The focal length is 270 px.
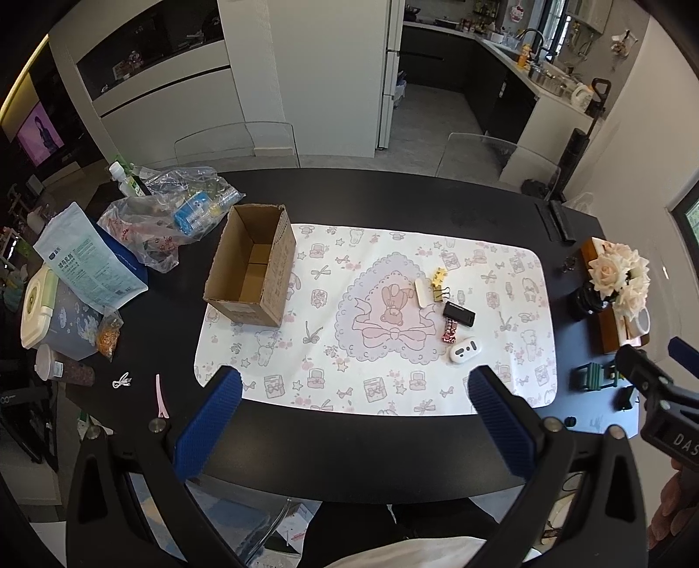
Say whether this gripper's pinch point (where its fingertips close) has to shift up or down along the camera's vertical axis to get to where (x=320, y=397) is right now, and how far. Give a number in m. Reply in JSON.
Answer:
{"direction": "down", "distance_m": 0.163}

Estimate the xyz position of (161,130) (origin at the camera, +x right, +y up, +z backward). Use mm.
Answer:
(-1550, 1268, -1440)

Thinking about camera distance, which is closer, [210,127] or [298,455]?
[298,455]

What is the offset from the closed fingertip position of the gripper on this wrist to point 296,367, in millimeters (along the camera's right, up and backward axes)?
(-110, -112, -349)

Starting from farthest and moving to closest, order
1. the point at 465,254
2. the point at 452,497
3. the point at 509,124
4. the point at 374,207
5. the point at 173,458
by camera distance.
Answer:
1. the point at 509,124
2. the point at 374,207
3. the point at 465,254
4. the point at 452,497
5. the point at 173,458

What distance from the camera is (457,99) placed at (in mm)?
2283

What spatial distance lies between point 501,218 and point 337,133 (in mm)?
1380

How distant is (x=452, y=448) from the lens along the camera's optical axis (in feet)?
1.371

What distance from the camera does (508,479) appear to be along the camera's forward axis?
0.381m

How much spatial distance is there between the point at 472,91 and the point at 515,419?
10.371 feet

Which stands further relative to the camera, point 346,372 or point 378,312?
point 378,312

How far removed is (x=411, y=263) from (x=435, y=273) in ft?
0.189

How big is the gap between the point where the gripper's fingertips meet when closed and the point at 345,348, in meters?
0.375

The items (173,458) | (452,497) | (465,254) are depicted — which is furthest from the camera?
(465,254)

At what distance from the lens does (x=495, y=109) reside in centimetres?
164.0

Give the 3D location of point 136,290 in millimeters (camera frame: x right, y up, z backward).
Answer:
(-560, -3, -515)

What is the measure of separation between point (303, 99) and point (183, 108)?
0.920m

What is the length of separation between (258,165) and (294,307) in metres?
1.661

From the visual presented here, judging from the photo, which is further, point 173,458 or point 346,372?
point 346,372

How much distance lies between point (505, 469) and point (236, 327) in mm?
630

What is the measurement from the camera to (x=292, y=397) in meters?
0.457

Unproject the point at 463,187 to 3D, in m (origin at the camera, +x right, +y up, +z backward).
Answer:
(0.306, 0.288, -0.679)

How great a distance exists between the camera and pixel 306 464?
40.6 centimetres

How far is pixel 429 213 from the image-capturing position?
2.074 ft

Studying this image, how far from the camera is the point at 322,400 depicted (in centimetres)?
45.7

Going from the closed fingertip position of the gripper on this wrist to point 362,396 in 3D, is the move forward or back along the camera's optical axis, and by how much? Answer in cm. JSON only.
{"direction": "forward", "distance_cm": 33.0}

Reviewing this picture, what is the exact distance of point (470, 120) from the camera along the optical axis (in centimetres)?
209.1
